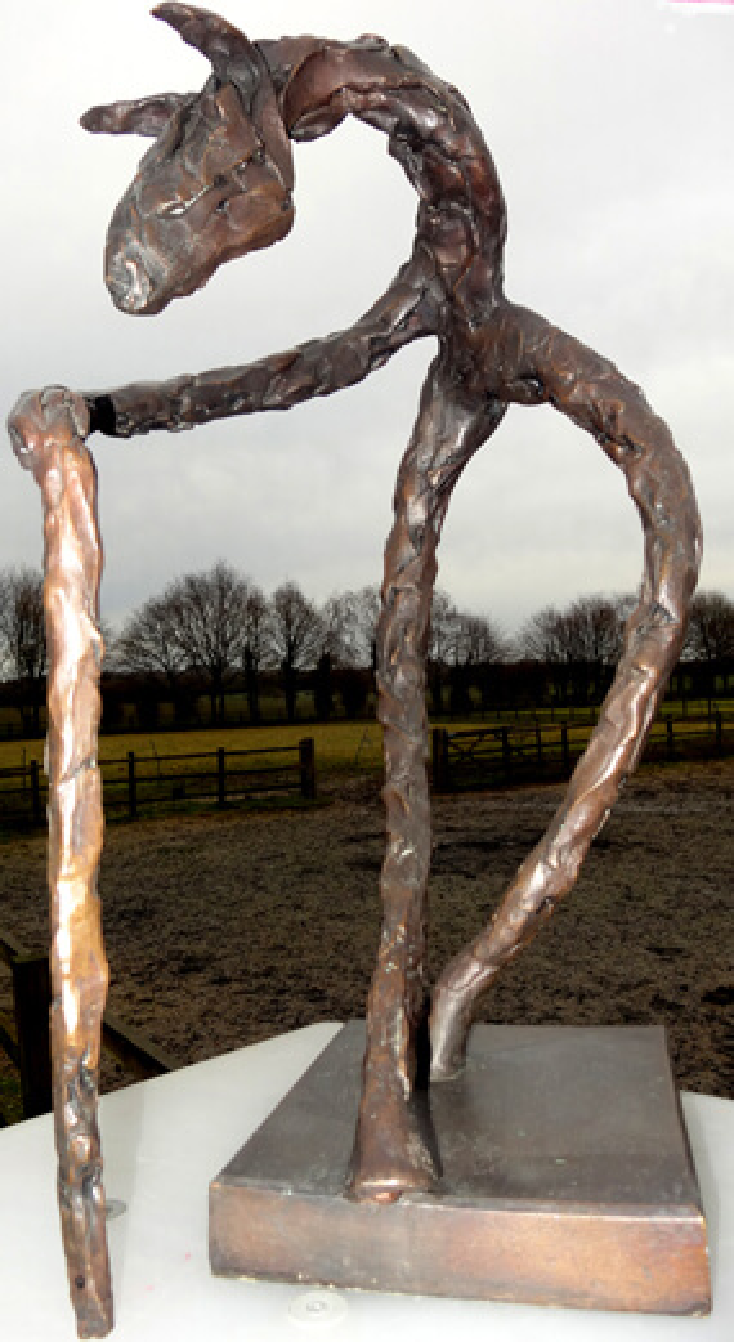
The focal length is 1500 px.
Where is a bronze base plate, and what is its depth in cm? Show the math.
Pixel: (503, 1183)
Opposite edges: (215, 1199), (694, 1173)
Size in the image = √((694 - 215)² + (1199 - 1173)²) = 480 px
Physical size ≈ 20.0 cm
Distance = focal length × physical size / size in the image = 1500 × 20.0 / 480 = 62.5 cm
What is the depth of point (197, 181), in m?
0.571
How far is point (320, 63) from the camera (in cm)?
61.3
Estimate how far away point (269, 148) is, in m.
0.582
